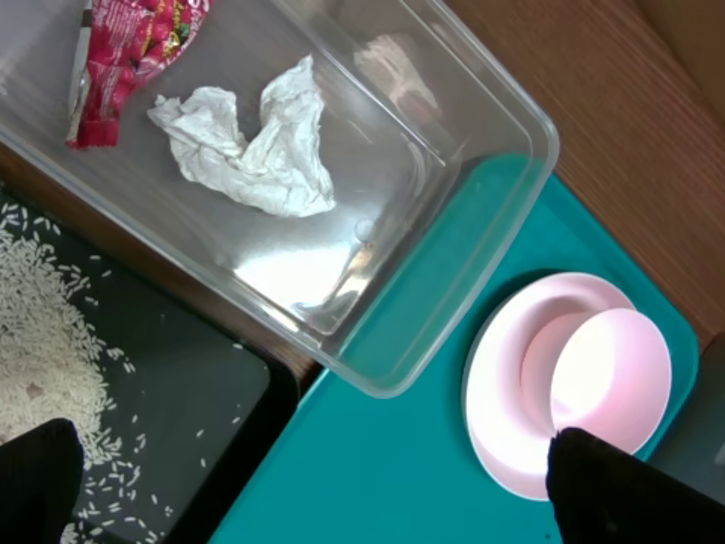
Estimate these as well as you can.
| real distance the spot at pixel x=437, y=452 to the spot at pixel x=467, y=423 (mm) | 38 |
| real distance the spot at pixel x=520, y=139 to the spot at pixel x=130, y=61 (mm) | 230 |
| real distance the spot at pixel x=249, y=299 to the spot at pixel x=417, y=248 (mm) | 125 |
